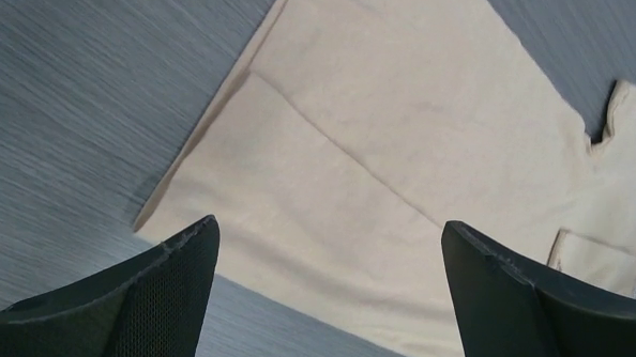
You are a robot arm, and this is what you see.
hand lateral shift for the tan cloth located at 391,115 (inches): right by 1.8
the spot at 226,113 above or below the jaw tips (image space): above
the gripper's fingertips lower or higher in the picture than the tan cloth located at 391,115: lower
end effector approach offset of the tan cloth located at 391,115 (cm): 17.9
